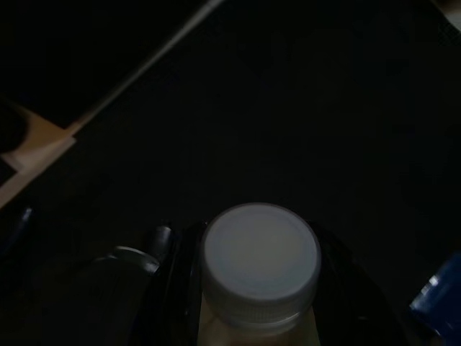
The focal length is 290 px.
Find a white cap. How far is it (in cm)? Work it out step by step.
Pixel: (261, 250)
Endpoints: (261, 204), (261, 329)
Apparent size = 329 - 204 = 125 px
Physical size: about 3.4 cm
Depth = focal length * physical size / apparent size = 290 * 3.4 / 125 = 7.9 cm
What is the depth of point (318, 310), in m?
0.076
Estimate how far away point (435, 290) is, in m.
0.552
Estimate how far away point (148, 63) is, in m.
0.546
